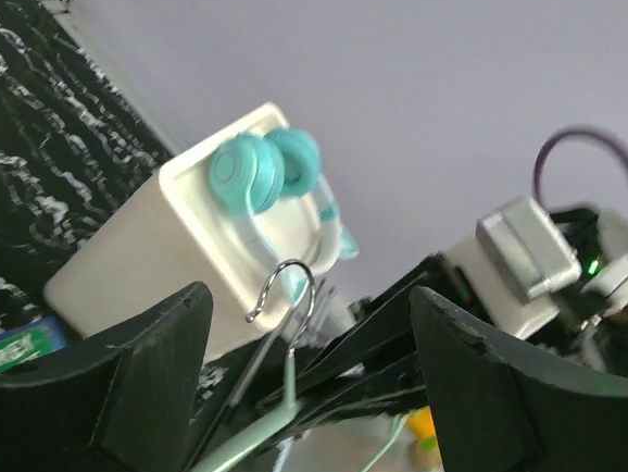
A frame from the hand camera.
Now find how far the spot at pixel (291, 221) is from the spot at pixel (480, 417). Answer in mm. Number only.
477
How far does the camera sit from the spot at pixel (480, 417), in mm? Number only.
85
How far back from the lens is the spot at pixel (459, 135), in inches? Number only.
28.4
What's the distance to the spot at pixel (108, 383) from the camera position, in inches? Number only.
3.0
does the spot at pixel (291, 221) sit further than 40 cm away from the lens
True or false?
True.
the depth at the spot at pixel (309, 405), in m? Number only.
0.228
